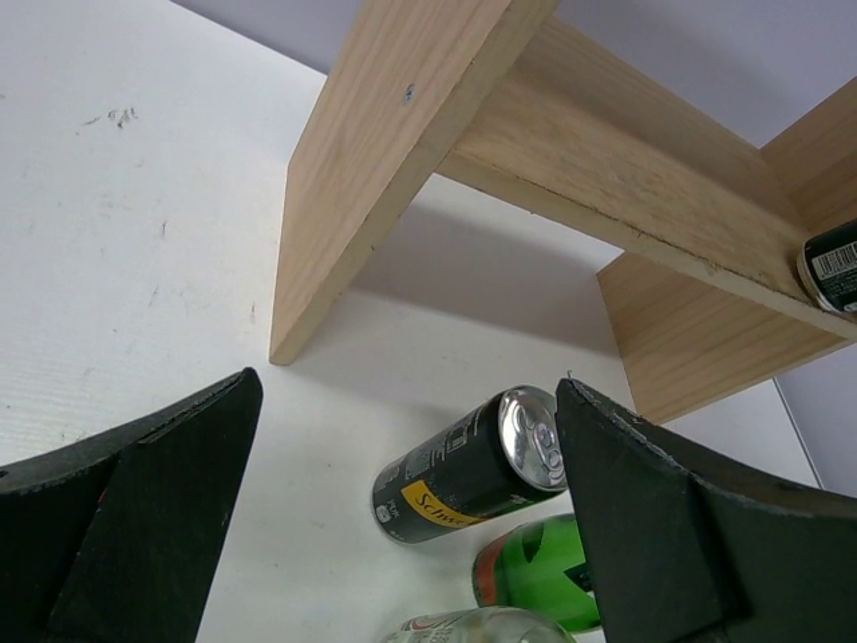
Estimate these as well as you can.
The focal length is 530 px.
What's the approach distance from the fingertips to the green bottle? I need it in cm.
roughly 0.7 centimeters
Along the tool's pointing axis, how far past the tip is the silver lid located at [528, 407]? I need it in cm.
roughly 5.4 centimeters
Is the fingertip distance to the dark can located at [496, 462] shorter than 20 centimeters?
yes
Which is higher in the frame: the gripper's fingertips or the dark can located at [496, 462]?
the gripper's fingertips
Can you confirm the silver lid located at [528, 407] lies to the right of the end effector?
yes
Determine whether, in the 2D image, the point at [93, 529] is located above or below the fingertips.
below
